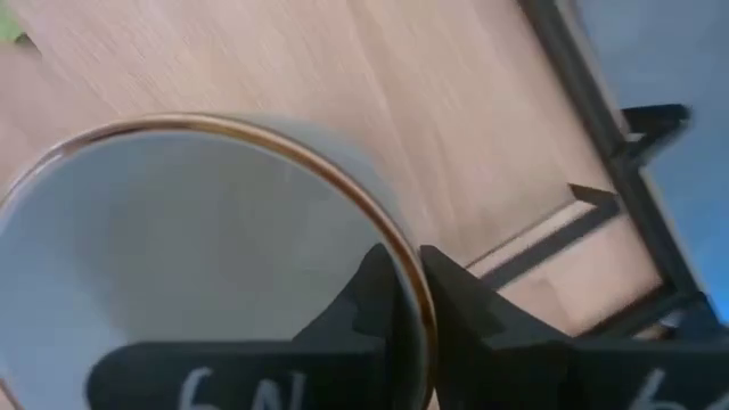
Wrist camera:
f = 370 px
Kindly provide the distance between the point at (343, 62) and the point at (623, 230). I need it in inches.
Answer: 8.4
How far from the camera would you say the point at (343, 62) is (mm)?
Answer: 188
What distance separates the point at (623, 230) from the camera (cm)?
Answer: 24.6
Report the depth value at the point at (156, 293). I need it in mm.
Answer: 107
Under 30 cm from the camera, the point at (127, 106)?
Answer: yes
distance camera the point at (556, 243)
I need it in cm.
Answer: 21.6
